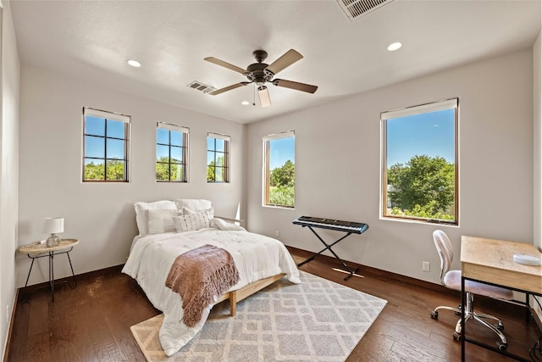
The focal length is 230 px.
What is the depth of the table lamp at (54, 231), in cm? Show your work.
Opposite edges: (54, 217), (54, 246)
Real size ≈ 33.7 cm
Apparent size = 246 - 217 = 29 px
Distance from the camera = focal length * real size / apparent size = 230 * 33.7 / 29 = 267.3 cm
